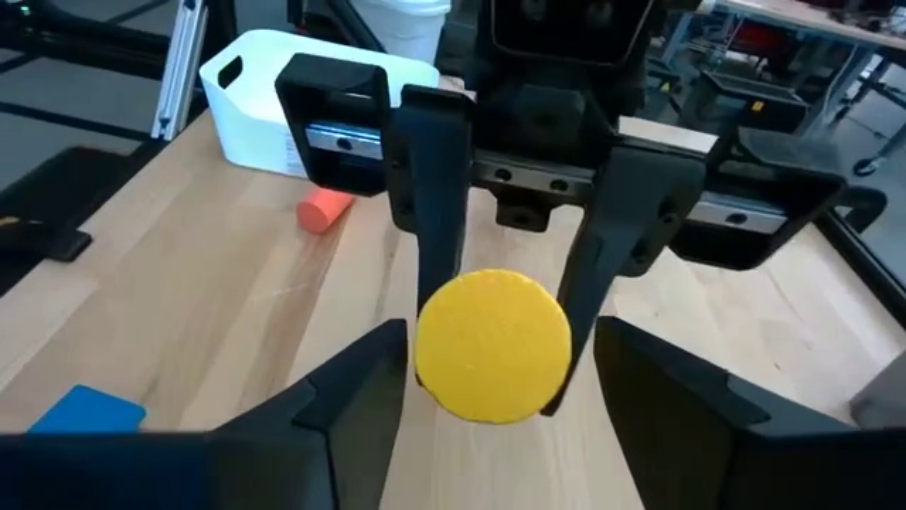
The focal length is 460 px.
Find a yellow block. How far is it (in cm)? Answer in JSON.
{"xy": [491, 337], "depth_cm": 9.0}
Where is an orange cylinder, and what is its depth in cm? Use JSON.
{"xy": [322, 206], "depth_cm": 36.3}
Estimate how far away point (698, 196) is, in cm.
13.3
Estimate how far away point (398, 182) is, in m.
0.159
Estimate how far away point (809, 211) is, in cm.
14.3
